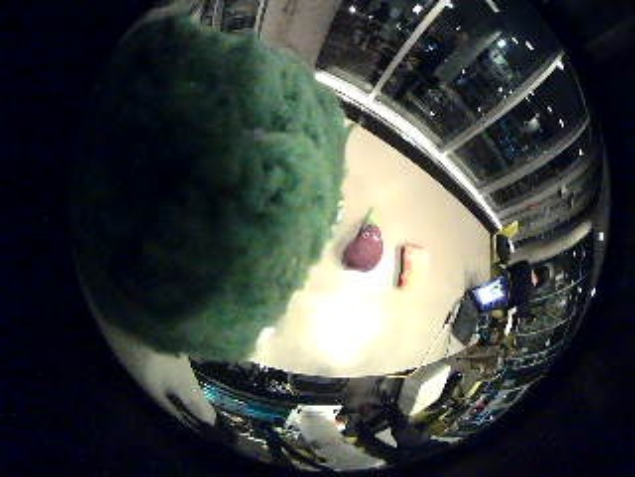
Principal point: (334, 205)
[INFO] farther item, the spot at column 336, row 245 vs the spot at column 435, row 191: The spot at column 435, row 191.
[INFO] viewer distance to the spot at column 425, row 104: 202.2 centimetres.
[INFO] the spot at column 443, row 159 distance from viewpoint: 168.0 centimetres.
[INFO] the spot at column 425, row 161 depth beyond the spot at column 393, row 225: 160.2 centimetres.
[INFO] the spot at column 378, row 177 ↔ the spot at column 435, row 191 distance: 39.8 centimetres.
[INFO] the spot at column 378, row 177 depth: 57.9 centimetres.
[INFO] Euclidean distance the spot at column 443, row 159 to the spot at column 336, row 245: 200.9 centimetres.
